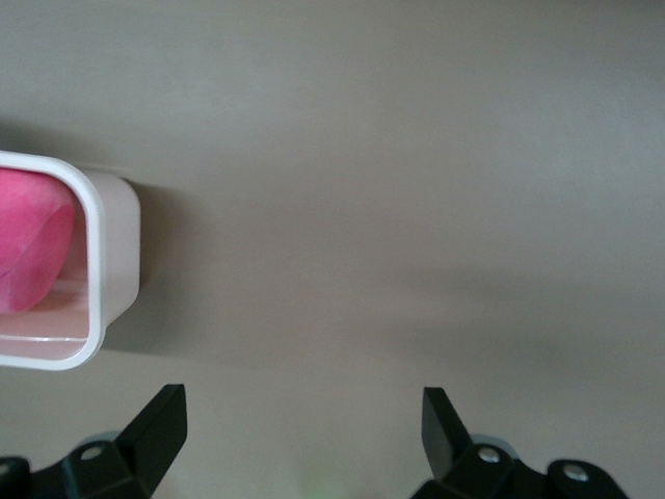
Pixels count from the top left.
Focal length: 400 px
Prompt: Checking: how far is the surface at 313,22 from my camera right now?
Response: 495 millimeters

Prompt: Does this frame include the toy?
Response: yes

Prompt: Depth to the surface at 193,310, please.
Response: 582 millimeters

